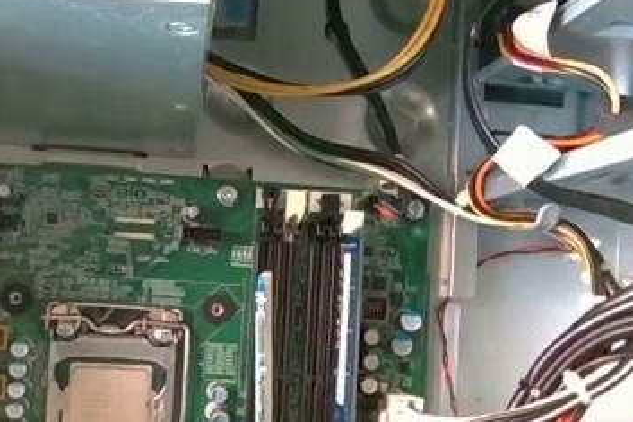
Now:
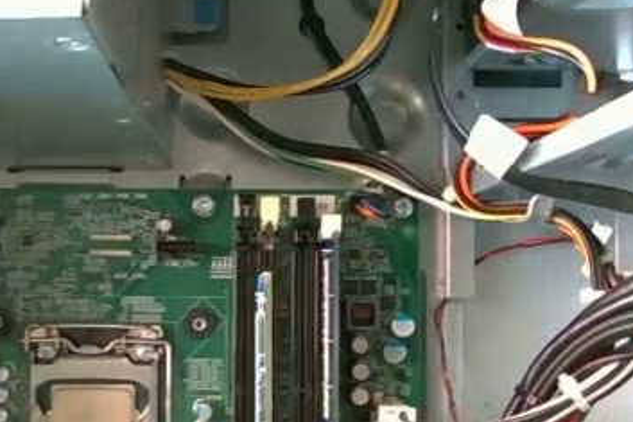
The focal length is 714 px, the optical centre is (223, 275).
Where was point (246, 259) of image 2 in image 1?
[268, 249]
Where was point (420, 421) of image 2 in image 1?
[426, 410]
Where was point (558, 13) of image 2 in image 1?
[578, 38]
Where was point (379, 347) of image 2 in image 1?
[387, 340]
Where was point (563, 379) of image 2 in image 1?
[568, 375]
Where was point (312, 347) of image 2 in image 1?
[326, 337]
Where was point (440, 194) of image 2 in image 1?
[453, 199]
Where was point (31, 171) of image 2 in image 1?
[56, 150]
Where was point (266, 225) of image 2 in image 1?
[290, 217]
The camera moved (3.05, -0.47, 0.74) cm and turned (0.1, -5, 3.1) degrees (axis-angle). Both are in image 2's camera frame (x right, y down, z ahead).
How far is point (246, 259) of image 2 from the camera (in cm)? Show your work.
In image 1: (268, 249)
Lens distortion: small
Without the rotation = (268, 249) rotated by (-0.1, 5, -3.1) degrees = (330, 246)
Disparity in x = 330 - 246 = 84 px
Pixels from centre = 330 - 223 = 107 px
Depth = (focal length * move right - pixels from centre * move ahead) / disparity = (714 * 3.05 - 107 * 0.74) / 84 = (2177.7 - 79.18) / 84 = 2098.52 / 84 = 25.0 cm
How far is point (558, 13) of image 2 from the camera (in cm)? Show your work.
In image 1: (578, 38)
Lens distortion: small
Without the rotation = (578, 38) rotated by (-0.1, 5, -3.1) degrees = (645, 6)
Disparity in x = 645 - 558 = 87 px
Pixels from centre = 645 - 223 = 422 px
Depth = (focal length * move right - pixels from centre * move ahead) / disparity = (714 * 3.05 - 422 * 0.74) / 87 = (2177.7 - 312.28) / 87 = 1865.42 / 87 = 21.4 cm
